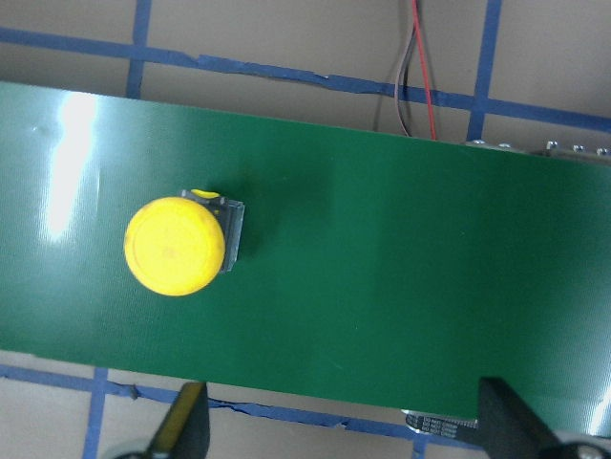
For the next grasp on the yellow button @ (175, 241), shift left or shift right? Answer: Left
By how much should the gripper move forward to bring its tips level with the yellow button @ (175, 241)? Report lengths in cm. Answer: 3.2 centimeters
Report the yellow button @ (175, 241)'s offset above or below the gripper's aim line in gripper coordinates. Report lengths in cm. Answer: Up: 4.9 centimeters
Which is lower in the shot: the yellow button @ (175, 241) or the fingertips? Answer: The fingertips
